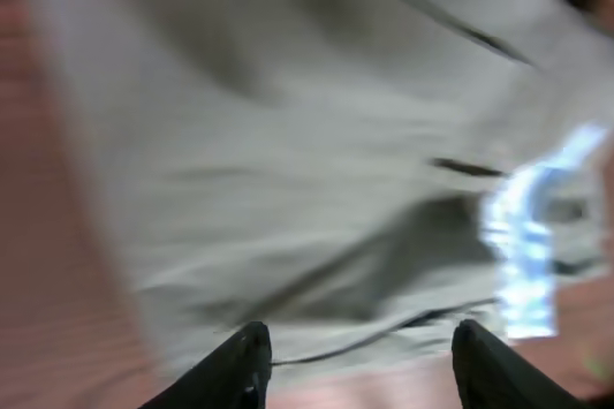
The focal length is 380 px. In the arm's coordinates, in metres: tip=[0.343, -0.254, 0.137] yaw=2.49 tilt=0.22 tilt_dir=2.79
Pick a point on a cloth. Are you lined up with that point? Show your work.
Cloth: at (270, 113)
Going straight down, the gripper lands at: (312, 174)
Gap right in the picture: about -0.021 m
Gap up in the picture: about 0.036 m
Picture right, in the arm's axes = (cos(yaw), sin(yaw)) = (cos(2.49), sin(2.49)) = (-0.795, 0.606)
Picture up, in the arm's axes = (-sin(yaw), cos(yaw)) = (-0.606, -0.795)
Move = gap right * picture right + gap up * picture up = -0.021 * (-0.795, 0.606) + 0.036 * (-0.606, -0.795) = (-0.005, -0.041) m
Target = tip + move = (0.343, -0.254) + (-0.005, -0.041) = (0.338, -0.295) m
Length of the move = sqrt((-0.005)^2 + (-0.041)^2) = 0.041 m
Lined up (within 0.02 m)? 0.041 >= 0.02, so no
